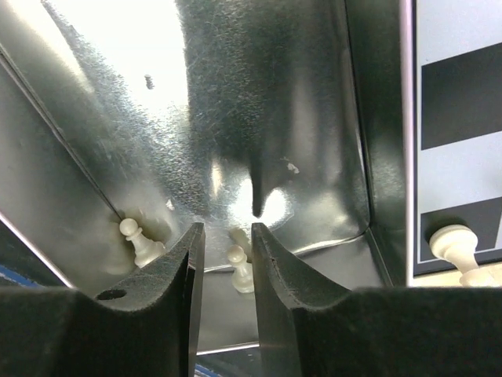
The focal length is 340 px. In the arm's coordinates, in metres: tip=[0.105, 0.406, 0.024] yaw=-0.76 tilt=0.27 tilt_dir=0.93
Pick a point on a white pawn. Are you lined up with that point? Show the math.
White pawn: at (242, 276)
Where the gripper would land: (228, 212)
Offset right in the picture ≈ 0.007 m
Offset up in the picture ≈ -0.028 m
Picture right, in the arm's axes = (cos(yaw), sin(yaw)) = (cos(-0.76), sin(-0.76)) = (0.725, -0.689)
Picture up, in the arm's axes = (-sin(yaw), cos(yaw)) = (0.689, 0.725)
Move = offset right × picture right + offset up × picture up = 0.007 × (0.725, -0.689) + (-0.028) × (0.689, 0.725) = (-0.014, -0.025) m
Target = tip + move = (0.105, 0.406) + (-0.014, -0.025) = (0.091, 0.381) m
Length of the move = √((-0.014)² + (-0.025)²) = 0.029 m
Lined up (within 0.02 m)? 0.029 ≥ 0.02, so no
